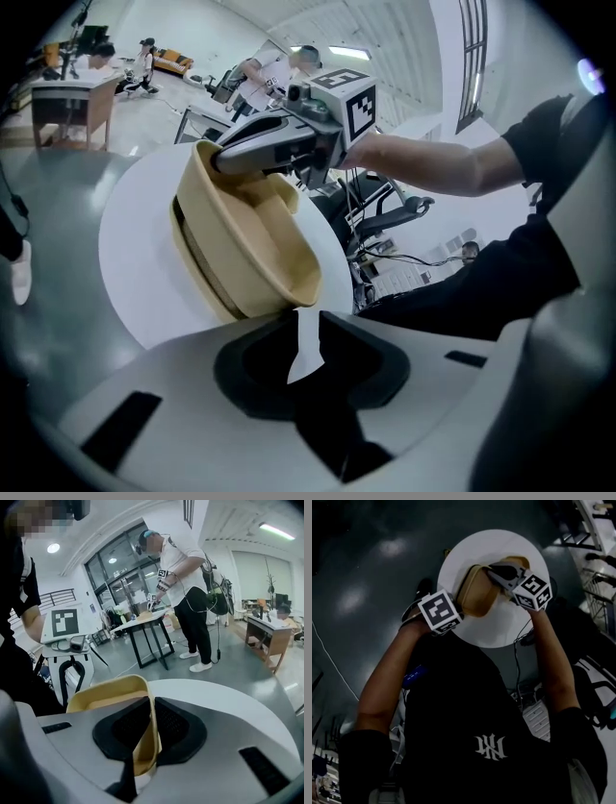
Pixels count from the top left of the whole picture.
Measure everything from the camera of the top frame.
point x=380, y=330 → point x=431, y=242 length (metres) ... 2.65
depth reading for point x=318, y=138 (metres) ... 0.13
point x=380, y=330 camera distance (metres) ... 0.07
